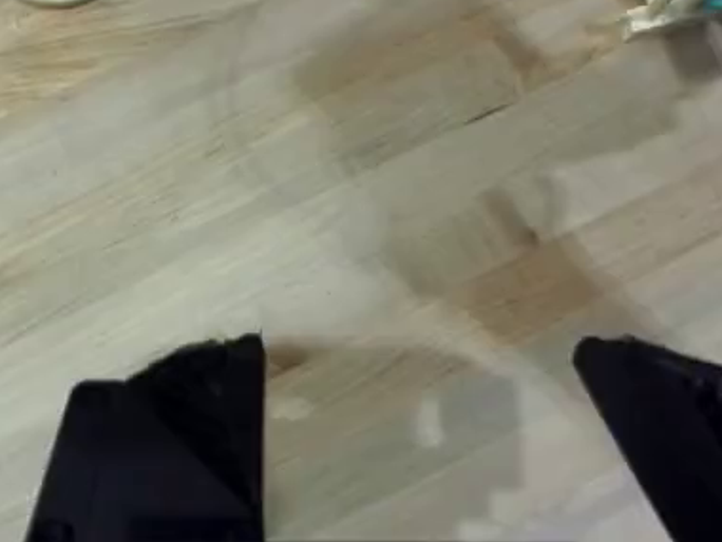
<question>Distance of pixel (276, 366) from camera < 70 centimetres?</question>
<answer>yes</answer>
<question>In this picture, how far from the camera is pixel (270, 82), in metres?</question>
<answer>0.453 metres.</answer>
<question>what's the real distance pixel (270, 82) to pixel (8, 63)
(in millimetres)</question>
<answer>approx 173 millimetres</answer>
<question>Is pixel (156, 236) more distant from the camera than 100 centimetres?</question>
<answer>no</answer>
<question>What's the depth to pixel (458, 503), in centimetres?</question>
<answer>I'd estimate 41.2 centimetres.</answer>
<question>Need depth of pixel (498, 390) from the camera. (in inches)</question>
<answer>16.9 inches, roughly.</answer>
